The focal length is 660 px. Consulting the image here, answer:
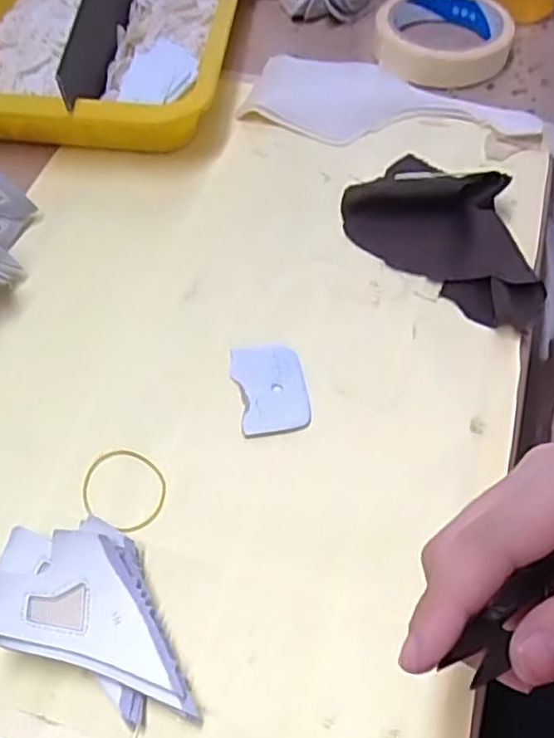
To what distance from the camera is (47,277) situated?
0.38 metres

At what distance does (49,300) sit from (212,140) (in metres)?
0.16

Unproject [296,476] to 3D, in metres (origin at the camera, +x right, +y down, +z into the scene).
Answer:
(0.009, 0.053, 0.318)

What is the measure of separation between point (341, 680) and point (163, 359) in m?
0.18

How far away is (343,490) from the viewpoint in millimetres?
315

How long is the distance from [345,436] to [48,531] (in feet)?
0.49

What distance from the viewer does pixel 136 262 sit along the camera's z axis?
38.4 centimetres

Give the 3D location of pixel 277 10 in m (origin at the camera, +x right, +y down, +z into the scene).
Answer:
(-0.001, -0.286, 0.547)

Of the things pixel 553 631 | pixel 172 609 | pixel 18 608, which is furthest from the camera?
pixel 172 609

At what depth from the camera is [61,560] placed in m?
0.27

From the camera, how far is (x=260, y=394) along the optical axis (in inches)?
13.45

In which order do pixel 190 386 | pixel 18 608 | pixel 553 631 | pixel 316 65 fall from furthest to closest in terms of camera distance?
pixel 316 65 → pixel 190 386 → pixel 18 608 → pixel 553 631

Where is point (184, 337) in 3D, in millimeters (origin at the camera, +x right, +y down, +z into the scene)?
(-50, -17, 357)

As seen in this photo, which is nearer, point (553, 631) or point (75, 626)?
point (553, 631)

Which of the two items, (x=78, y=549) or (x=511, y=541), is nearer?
(x=511, y=541)

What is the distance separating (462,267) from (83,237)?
22.3 centimetres

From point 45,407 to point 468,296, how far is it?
23.8 centimetres

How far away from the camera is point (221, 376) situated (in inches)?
13.63

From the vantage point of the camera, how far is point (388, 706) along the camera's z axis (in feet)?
0.85

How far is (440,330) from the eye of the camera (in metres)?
0.37

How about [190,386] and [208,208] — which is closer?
[190,386]

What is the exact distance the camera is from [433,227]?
0.41 m
